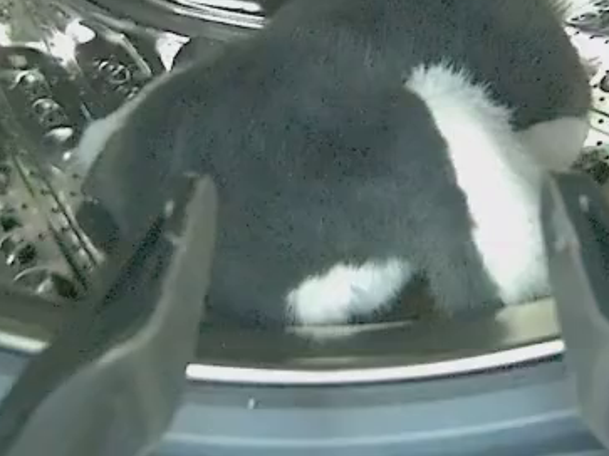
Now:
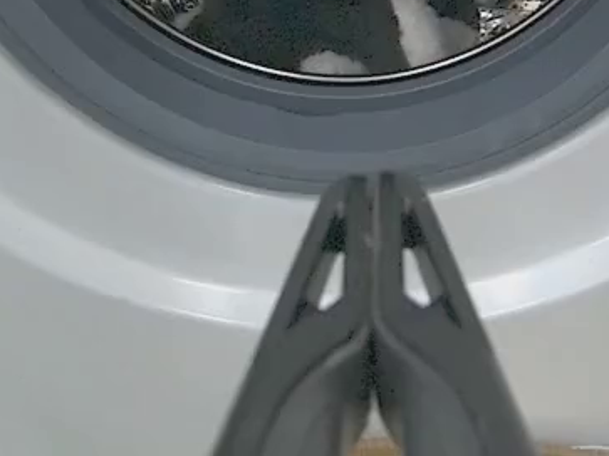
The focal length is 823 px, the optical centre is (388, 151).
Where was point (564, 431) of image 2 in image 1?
out of view
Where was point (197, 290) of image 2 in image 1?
out of view
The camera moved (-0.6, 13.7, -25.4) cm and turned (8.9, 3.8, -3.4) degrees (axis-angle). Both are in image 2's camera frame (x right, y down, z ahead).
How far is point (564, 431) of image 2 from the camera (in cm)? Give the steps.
Match in image 1: out of view, so can't triangulate
Depth by eye ≈ 49.4 cm
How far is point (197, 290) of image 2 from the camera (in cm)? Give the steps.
Match in image 1: out of view, so can't triangulate
Depth by eye ≈ 43.4 cm
